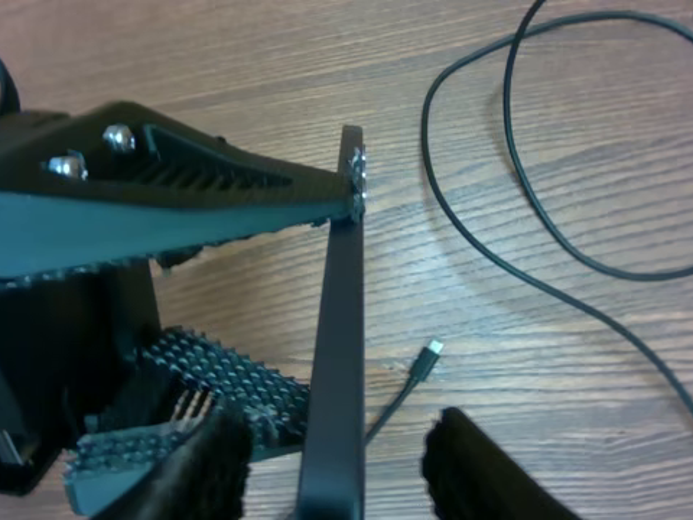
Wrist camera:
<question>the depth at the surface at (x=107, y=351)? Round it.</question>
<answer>0.16 meters.</answer>
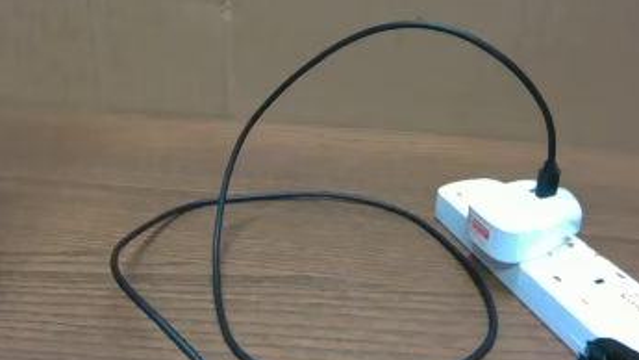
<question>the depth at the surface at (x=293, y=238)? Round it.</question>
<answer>0.45 meters.</answer>
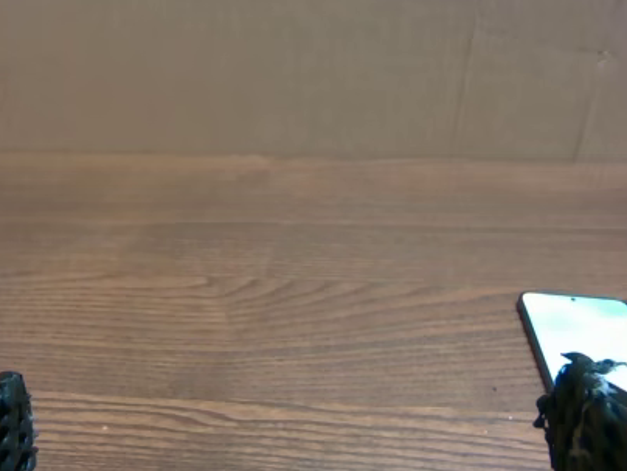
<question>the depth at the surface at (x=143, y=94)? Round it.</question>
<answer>0.58 meters.</answer>
